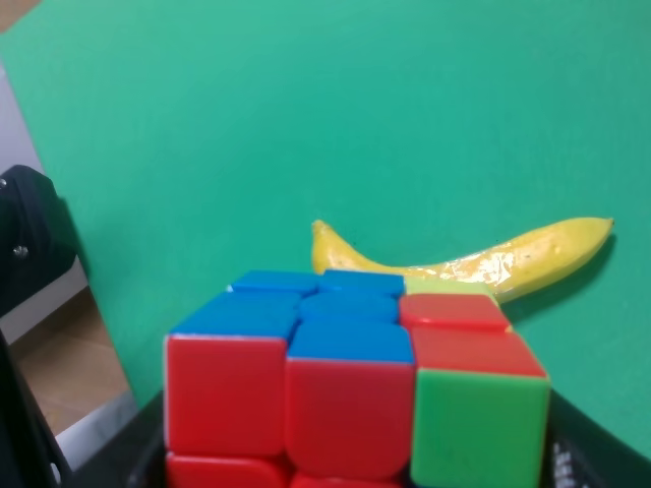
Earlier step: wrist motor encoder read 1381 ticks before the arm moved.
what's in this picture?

A multicolored puzzle cube in front of the camera, with a yellow banana lying on a green surface behind it.

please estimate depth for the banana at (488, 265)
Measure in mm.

325 millimetres.

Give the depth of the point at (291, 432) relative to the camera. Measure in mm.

93 millimetres.

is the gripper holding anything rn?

Looks like a multicolored puzzle cube

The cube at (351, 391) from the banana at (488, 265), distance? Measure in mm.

248 millimetres.

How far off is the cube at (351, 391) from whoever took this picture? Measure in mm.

90 millimetres.

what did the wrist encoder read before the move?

1381 ticks

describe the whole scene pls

A puzzle cube with blue, red, green and yellow-green pieces fills the bottom of the view, with black parts on either side of it. Behind it, a shiny yellow banana lies on a plain green surface. At the left there's a black part with screws, something pale grey, and a brown floor-like area.

